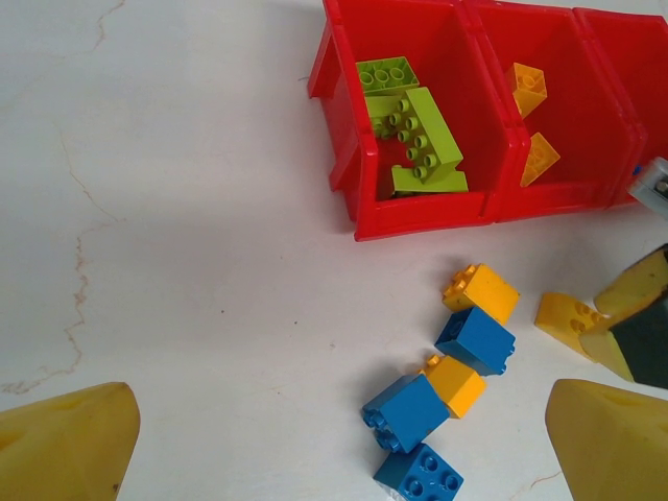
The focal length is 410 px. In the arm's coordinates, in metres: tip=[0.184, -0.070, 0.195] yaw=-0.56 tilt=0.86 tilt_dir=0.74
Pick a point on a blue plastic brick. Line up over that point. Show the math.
Blue plastic brick: at (409, 409)
Going straight down, the gripper lands at: (257, 408)
Gap right in the picture ≈ 0.090 m
Gap up in the picture ≈ -0.002 m
Picture right, in the arm's axes = (cos(yaw), sin(yaw)) = (cos(-0.56), sin(-0.56)) = (0.847, -0.531)
Picture up, in the arm's axes = (-sin(yaw), cos(yaw)) = (0.531, 0.847)
Move = gap right × picture right + gap up × picture up = 0.090 × (0.847, -0.531) + (-0.002) × (0.531, 0.847) = (0.075, -0.049) m
New position = tip + move = (0.184, -0.070) + (0.075, -0.049) = (0.259, -0.119) m
Length of the move = √(0.075² + (-0.049)²) = 0.090 m
Lined up before moving (within 0.02 m)? 0.090 ≥ 0.02, so no
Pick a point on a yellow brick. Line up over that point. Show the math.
Yellow brick: at (457, 385)
Going straight down, the gripper lands at: (257, 408)
Gap right in the picture ≈ 0.125 m
Gap up in the picture ≈ 0.013 m
Picture right, in the arm's axes = (cos(yaw), sin(yaw)) = (cos(-0.56), sin(-0.56)) = (0.847, -0.531)
Picture up, in the arm's axes = (-sin(yaw), cos(yaw)) = (0.531, 0.847)
Move = gap right × picture right + gap up × picture up = 0.125 × (0.847, -0.531) + 0.013 × (0.531, 0.847) = (0.113, -0.055) m
New position = tip + move = (0.184, -0.070) + (0.113, -0.055) = (0.297, -0.125) m
Length of the move = √(0.113² + (-0.055)²) = 0.126 m
Lined up before moving (within 0.02 m)? 0.126 ≥ 0.02, so no
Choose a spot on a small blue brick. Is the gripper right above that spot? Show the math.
Small blue brick: at (419, 475)
Going straight down, the gripper lands at: (257, 408)
Gap right in the picture ≈ 0.089 m
Gap up in the picture ≈ -0.037 m
Picture right, in the arm's axes = (cos(yaw), sin(yaw)) = (cos(-0.56), sin(-0.56)) = (0.847, -0.531)
Picture up, in the arm's axes = (-sin(yaw), cos(yaw)) = (0.531, 0.847)
Move = gap right × picture right + gap up × picture up = 0.089 × (0.847, -0.531) + (-0.037) × (0.531, 0.847) = (0.056, -0.079) m
New position = tip + move = (0.184, -0.070) + (0.056, -0.079) = (0.240, -0.149) m
Length of the move = √(0.056² + (-0.079)²) = 0.097 m
Lined up (within 0.02 m)? 0.097 ≥ 0.02, so no
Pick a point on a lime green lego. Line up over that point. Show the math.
Lime green lego: at (383, 77)
Going straight down, the gripper lands at: (257, 408)
Gap right in the picture ≈ 0.086 m
Gap up in the picture ≈ 0.258 m
Picture right, in the arm's axes = (cos(yaw), sin(yaw)) = (cos(-0.56), sin(-0.56)) = (0.847, -0.531)
Picture up, in the arm's axes = (-sin(yaw), cos(yaw)) = (0.531, 0.847)
Move = gap right × picture right + gap up × picture up = 0.086 × (0.847, -0.531) + 0.258 × (0.531, 0.847) = (0.210, 0.173) m
New position = tip + move = (0.184, -0.070) + (0.210, 0.173) = (0.394, 0.103) m
Length of the move = √(0.210² + 0.173²) = 0.272 m
Lined up before moving (within 0.02 m)? 0.272 ≥ 0.02, so no
